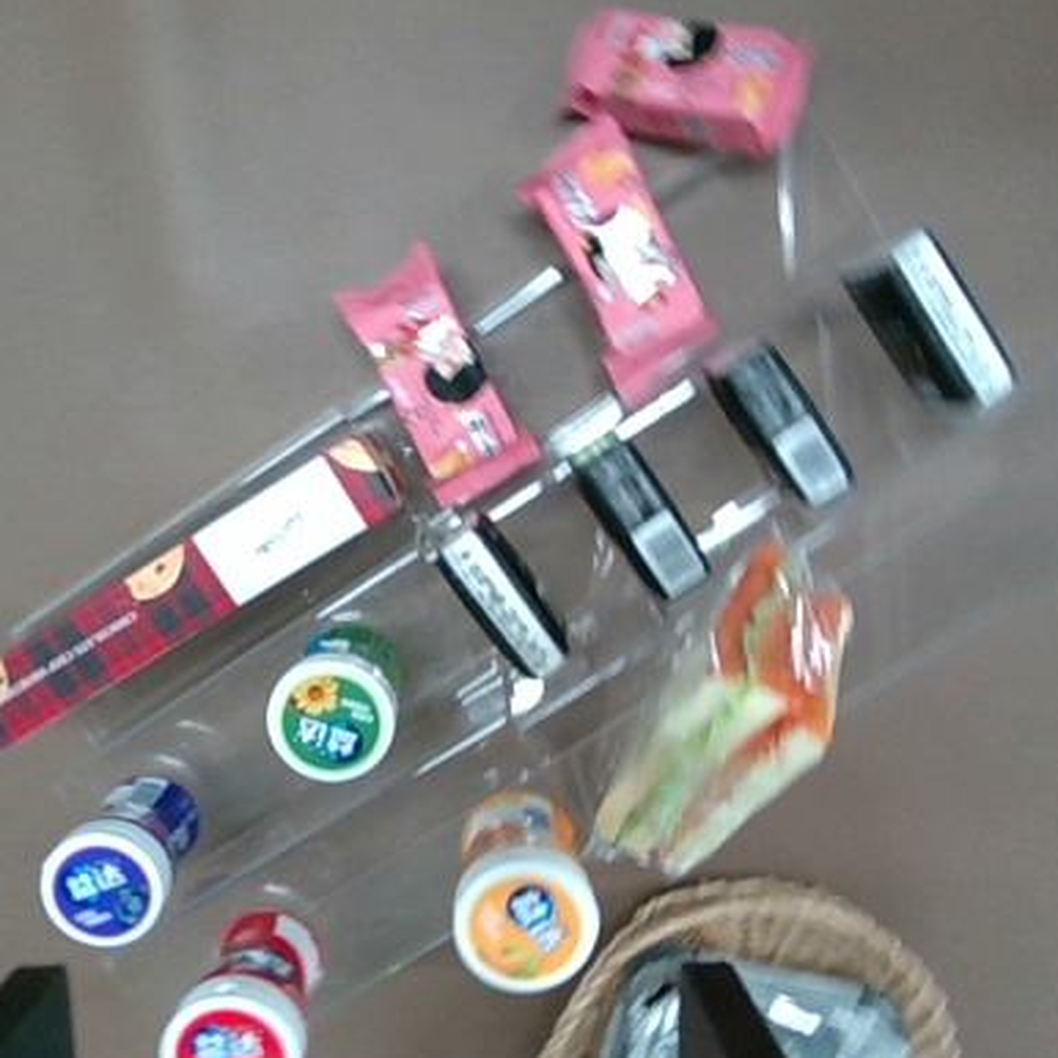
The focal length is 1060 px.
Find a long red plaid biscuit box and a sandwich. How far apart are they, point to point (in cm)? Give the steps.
Long red plaid biscuit box: at (196, 592), depth ~ 50.5 cm
Sandwich: at (735, 715), depth ~ 36.8 cm
Offset in the image plane ~ 22.5 cm
Depth offset = 50.5 - 36.8 = 13.7 cm
Straight-line distance = sqrt(offset in the image plane**2 + depth offset**2) = sqrt(22.5**2 + 13.7**2) = 26.3 cm
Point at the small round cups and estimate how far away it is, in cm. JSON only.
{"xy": [331, 710], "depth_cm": 45.3}
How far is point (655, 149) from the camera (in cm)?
56.3
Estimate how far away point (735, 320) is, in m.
0.583
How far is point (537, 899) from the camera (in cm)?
40.0
